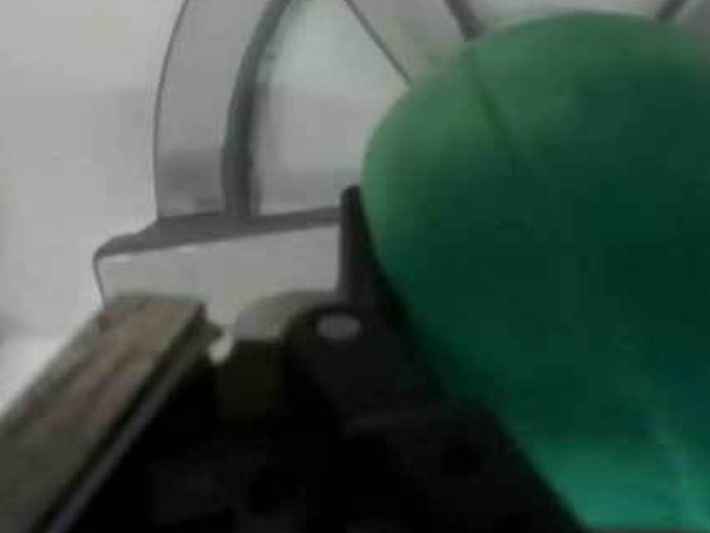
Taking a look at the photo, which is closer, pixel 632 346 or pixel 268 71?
pixel 632 346

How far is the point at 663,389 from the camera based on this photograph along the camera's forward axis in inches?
5.45

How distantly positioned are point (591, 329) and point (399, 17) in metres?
0.073

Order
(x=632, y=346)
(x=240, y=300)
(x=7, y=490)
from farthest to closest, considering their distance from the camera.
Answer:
1. (x=240, y=300)
2. (x=632, y=346)
3. (x=7, y=490)

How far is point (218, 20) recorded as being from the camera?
21.3 centimetres

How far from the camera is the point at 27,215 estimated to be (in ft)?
0.793

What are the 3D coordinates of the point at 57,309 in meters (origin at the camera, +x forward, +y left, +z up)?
(0.245, 0.059, -0.008)

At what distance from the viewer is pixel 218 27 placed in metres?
0.213

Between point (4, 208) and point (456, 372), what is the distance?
13.0cm

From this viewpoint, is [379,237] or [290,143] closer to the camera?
[379,237]

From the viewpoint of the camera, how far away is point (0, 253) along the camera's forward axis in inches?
9.66

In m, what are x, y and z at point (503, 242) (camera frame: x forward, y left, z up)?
(0.142, -0.017, 0.003)

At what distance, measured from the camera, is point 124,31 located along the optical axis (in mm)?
225

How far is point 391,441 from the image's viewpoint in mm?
102

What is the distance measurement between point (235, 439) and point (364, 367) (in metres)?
0.014

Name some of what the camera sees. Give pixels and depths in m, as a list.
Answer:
- burner (201, 113): 0.218 m

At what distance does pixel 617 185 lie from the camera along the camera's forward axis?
0.462 feet
